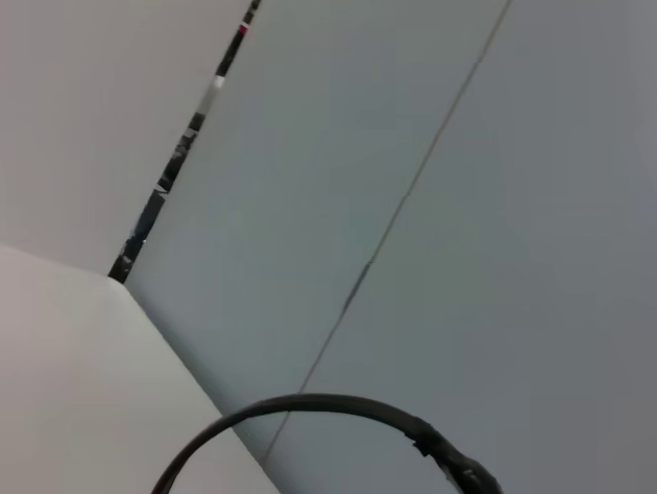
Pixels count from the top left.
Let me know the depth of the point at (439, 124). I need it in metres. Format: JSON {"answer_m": 0.535}
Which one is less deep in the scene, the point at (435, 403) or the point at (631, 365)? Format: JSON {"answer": "point at (631, 365)"}
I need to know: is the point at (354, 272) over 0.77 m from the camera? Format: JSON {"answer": false}
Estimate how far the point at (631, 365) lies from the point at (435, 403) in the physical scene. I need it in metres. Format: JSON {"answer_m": 0.141}
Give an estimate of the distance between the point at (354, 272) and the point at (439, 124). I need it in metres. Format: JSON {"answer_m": 0.147}
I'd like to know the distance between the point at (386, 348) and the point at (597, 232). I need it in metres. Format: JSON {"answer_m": 0.185}
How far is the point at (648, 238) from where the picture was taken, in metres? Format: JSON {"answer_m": 0.387}
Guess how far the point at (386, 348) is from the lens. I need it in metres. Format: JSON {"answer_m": 0.509}
